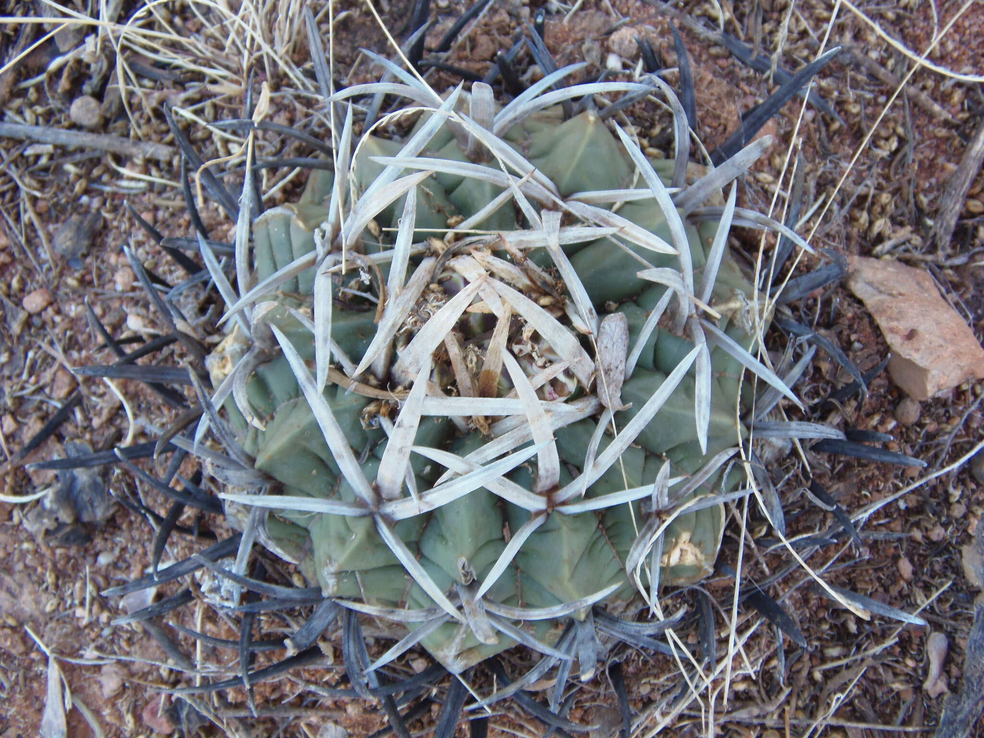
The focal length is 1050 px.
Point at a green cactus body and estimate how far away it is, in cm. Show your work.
Pixel: (485, 510)
Opposite edges: (434, 655), (556, 112)
Size in pixels = √((556 − 434)² + (655 − 112)²) = 557 px
Actual size ≈ 10.0 cm
Depth = focal length × actual size ÷ size in pixels = 1050 × 10.0 ÷ 557 = 18.9 cm
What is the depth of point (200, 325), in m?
0.238
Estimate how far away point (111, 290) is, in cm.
26.7
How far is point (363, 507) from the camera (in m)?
0.178
